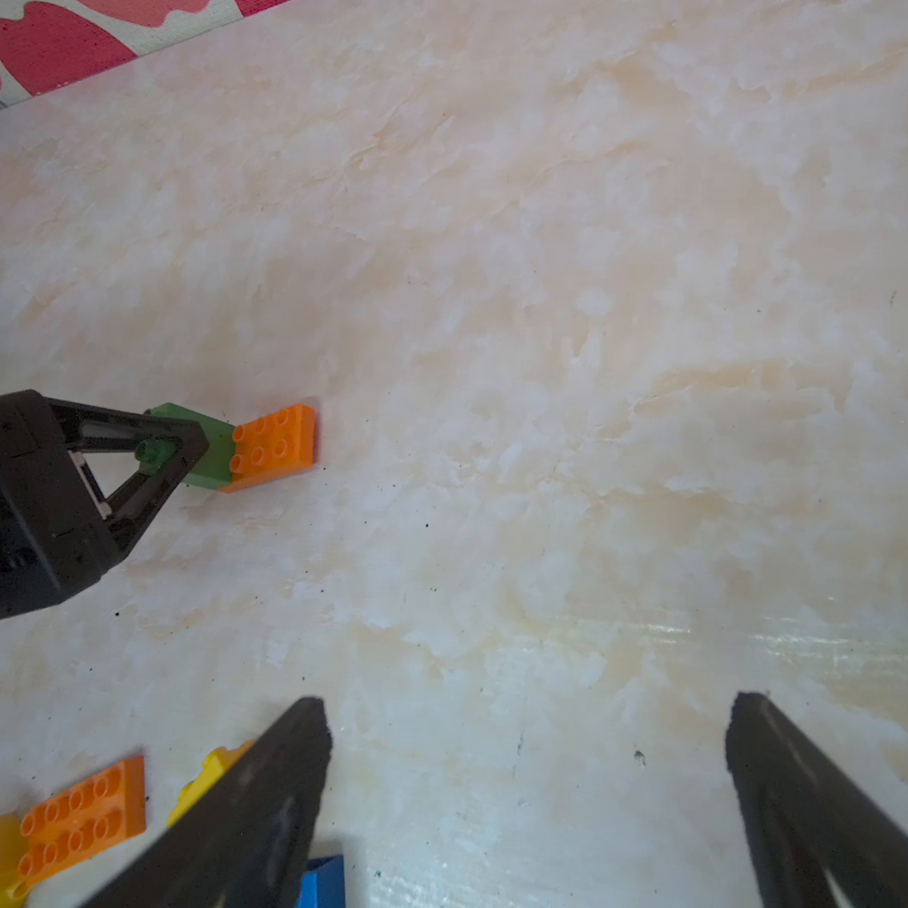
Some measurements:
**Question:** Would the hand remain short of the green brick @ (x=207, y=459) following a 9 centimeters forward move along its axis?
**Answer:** yes

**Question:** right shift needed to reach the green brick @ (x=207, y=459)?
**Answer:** no

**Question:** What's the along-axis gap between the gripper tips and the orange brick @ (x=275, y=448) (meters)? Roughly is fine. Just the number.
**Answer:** 0.17

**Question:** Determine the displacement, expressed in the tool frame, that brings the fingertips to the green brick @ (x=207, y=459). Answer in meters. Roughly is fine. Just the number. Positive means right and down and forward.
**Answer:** (-0.16, 0.03, 0.16)

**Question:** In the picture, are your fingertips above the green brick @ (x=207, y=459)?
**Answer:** no

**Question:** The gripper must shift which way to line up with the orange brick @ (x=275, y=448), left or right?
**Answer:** left

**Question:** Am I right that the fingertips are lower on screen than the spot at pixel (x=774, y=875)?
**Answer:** no

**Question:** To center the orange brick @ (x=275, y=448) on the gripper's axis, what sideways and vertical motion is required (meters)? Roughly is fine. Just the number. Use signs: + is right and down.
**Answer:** (-0.13, 0.04)

